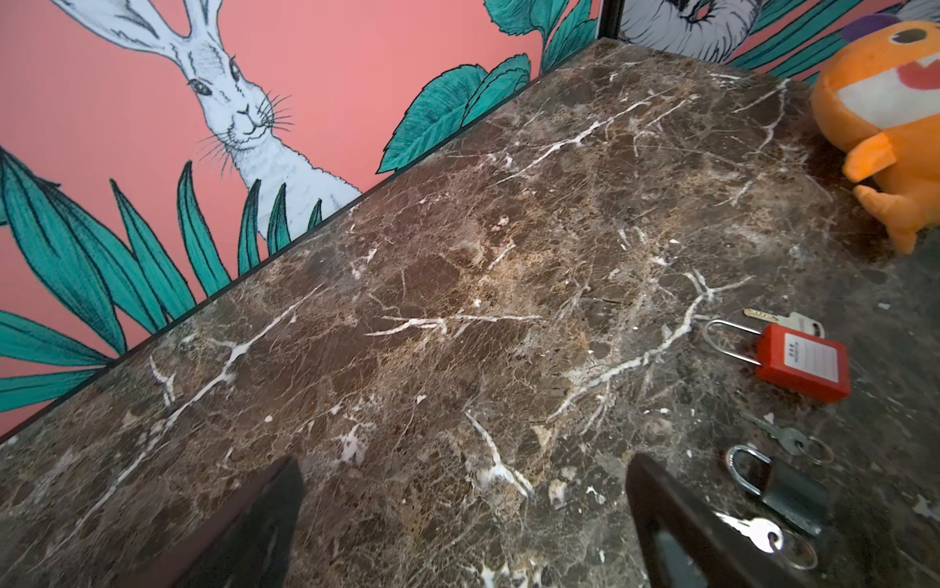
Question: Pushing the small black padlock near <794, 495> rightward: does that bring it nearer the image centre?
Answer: no

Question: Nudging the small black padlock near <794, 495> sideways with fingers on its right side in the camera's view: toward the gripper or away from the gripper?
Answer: toward the gripper

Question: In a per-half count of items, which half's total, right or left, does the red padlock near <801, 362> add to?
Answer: right

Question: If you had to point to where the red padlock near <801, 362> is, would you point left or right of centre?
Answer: right

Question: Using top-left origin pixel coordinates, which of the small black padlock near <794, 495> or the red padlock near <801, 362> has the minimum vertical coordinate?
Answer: the red padlock

